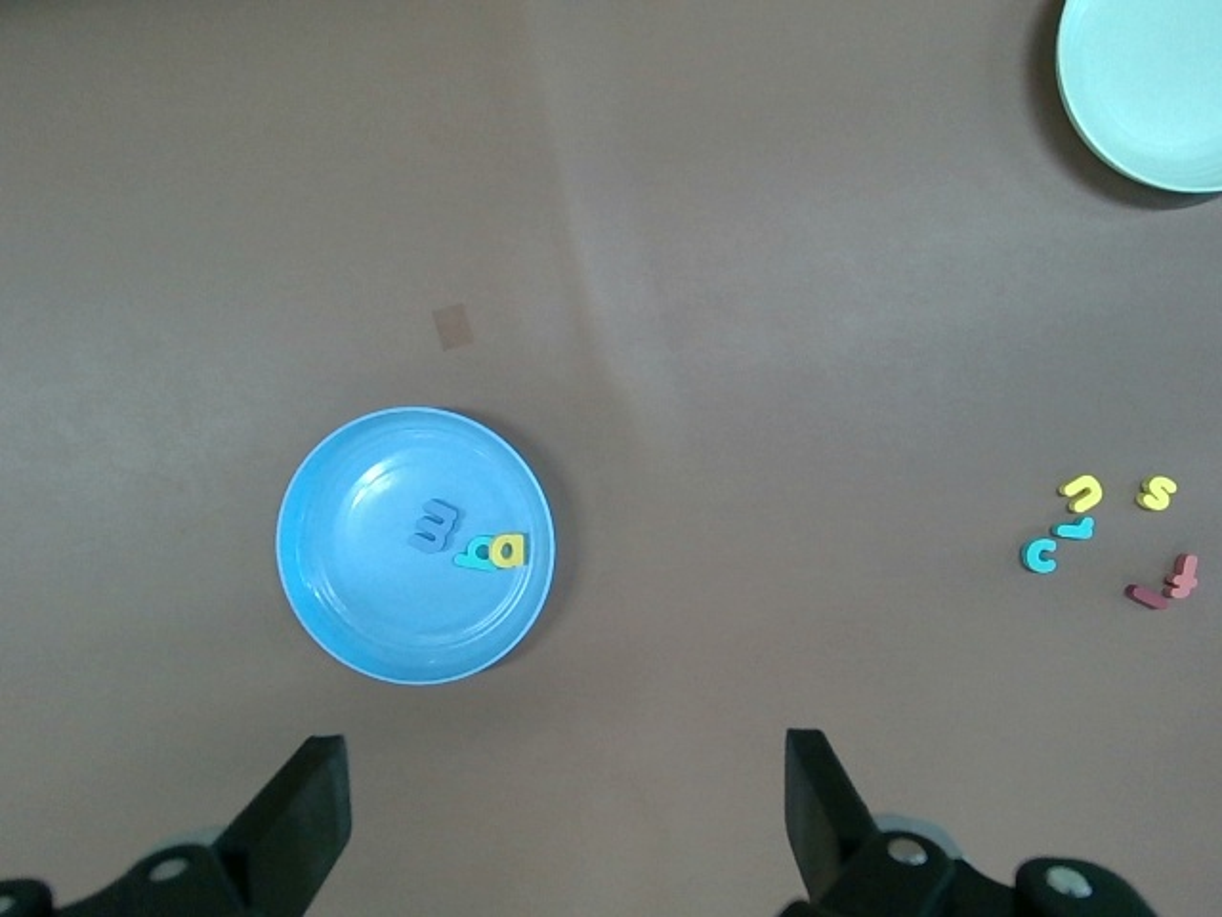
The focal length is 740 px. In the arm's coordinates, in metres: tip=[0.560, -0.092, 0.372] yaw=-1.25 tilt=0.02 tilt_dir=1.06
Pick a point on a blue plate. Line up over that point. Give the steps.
Blue plate: at (413, 533)
Going straight down, the gripper lands at: (612, 515)
Offset right in the picture: about -0.145 m
Offset up in the picture: about -0.011 m
Picture right, in the arm's axes = (cos(yaw), sin(yaw)) = (cos(-1.25), sin(-1.25)) = (0.315, -0.949)
Picture up, in the arm's axes = (-sin(yaw), cos(yaw)) = (0.949, 0.315)
Move = offset right * picture right + offset up * picture up = -0.145 * (0.315, -0.949) + (-0.011) * (0.949, 0.315) = (-0.056, 0.134) m
New position = tip + move = (0.560, -0.092) + (-0.056, 0.134) = (0.504, 0.042) m
Length of the move = sqrt((-0.056)^2 + 0.134^2) = 0.145 m
Lined up to begin with (within 0.02 m)? 0.145 >= 0.02, so no
